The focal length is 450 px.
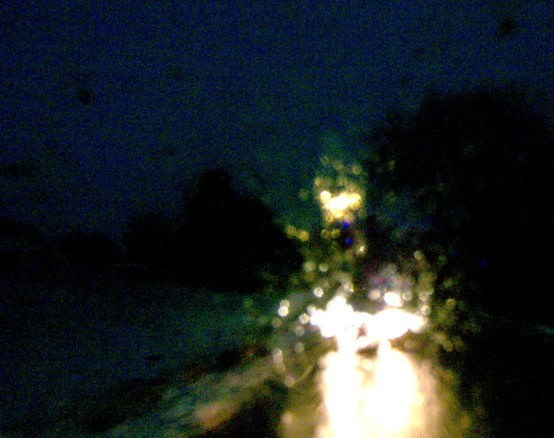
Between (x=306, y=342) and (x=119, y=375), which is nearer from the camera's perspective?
(x=119, y=375)

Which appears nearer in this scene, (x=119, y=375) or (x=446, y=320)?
(x=119, y=375)

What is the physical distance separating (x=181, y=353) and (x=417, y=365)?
7.03 meters

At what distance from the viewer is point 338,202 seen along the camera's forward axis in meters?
26.1

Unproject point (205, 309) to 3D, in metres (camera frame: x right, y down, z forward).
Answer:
(-4.16, 5.48, 28.50)

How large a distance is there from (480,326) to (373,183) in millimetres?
15042

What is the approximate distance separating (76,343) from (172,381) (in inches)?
245

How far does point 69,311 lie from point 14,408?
55.6 feet

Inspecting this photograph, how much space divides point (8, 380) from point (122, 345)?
4820 millimetres

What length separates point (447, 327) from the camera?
603 inches

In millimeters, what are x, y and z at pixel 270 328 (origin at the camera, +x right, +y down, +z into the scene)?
(-239, 4724, 19770)

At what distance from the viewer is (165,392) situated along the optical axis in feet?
25.9

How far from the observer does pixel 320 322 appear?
1863 cm

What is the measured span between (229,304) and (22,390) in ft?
84.7

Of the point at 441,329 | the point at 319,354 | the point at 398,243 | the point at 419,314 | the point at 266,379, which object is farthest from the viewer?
the point at 398,243

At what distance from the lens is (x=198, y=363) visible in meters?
10.9

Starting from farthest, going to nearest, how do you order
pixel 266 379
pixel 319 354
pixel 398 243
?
1. pixel 398 243
2. pixel 319 354
3. pixel 266 379

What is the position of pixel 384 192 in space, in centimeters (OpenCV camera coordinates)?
(862, -226, 3554)

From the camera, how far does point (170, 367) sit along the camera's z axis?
10779 millimetres

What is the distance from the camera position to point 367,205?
117 feet

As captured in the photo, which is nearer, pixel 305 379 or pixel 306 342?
pixel 305 379

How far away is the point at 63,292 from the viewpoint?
117 feet

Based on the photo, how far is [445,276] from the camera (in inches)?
1818
